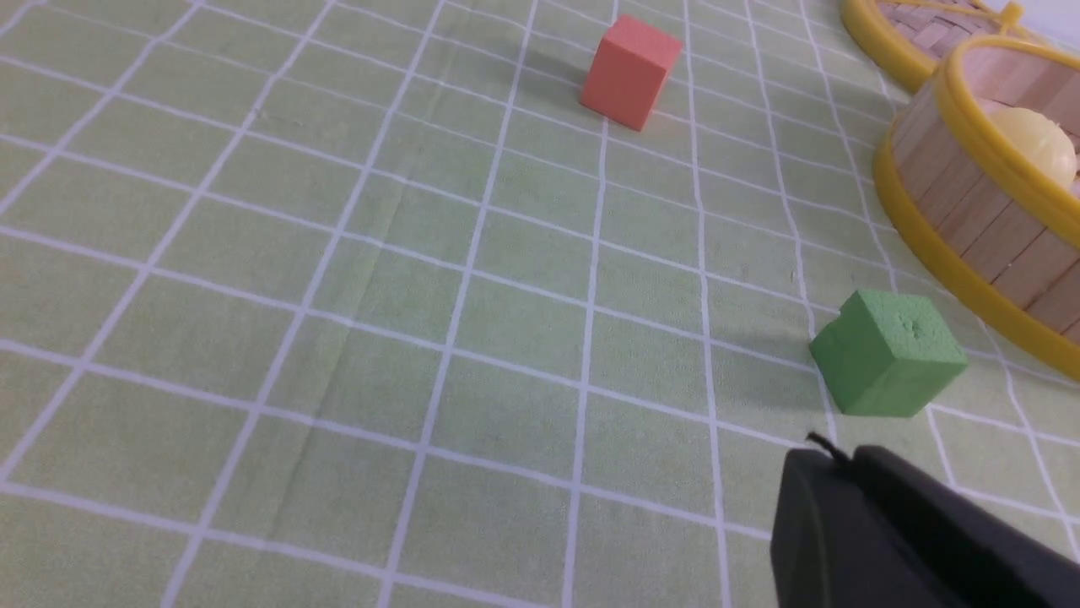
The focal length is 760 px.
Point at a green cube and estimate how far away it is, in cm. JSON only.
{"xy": [888, 354], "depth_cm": 27.0}
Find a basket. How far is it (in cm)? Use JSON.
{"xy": [969, 210], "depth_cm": 35.7}
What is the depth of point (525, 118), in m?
0.36
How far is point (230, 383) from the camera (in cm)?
21.9
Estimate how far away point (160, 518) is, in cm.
18.9
